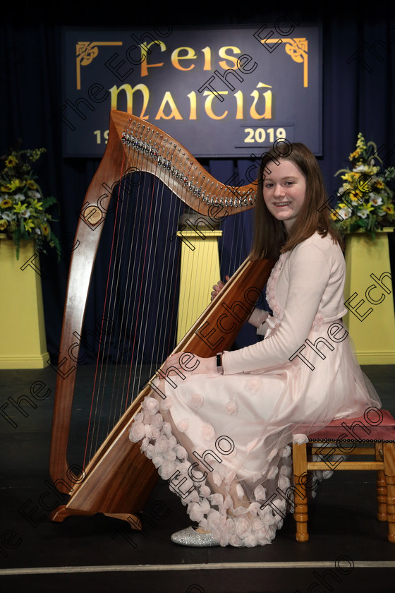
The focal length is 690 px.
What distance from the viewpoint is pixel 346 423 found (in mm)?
1974

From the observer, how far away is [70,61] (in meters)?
5.21

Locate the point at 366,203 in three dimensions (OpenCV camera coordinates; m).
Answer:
(1.19, -0.65, 4.88)

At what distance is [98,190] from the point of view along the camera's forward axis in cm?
203

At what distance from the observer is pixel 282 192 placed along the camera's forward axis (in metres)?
2.08

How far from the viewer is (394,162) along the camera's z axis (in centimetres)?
529

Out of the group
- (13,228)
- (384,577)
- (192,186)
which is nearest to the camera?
(384,577)

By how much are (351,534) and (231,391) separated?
0.58m

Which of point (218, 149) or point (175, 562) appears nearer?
point (175, 562)

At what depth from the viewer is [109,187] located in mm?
2051

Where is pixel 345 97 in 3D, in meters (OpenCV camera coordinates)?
(1.12, -1.51, 5.25)

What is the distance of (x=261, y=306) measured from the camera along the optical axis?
5363 mm

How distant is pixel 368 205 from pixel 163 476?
133 inches

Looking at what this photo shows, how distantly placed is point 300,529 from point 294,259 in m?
0.78

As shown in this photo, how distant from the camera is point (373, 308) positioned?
5012mm

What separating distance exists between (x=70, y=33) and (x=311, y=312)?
401 cm

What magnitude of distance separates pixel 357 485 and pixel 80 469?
1.03m

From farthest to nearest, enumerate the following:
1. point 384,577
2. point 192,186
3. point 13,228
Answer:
point 13,228, point 192,186, point 384,577

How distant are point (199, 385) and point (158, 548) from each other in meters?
0.48

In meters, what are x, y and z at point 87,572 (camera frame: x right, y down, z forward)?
(-0.29, 0.74, 1.85)

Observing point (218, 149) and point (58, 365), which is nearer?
point (58, 365)

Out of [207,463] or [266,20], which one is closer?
[207,463]

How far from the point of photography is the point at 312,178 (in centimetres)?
208
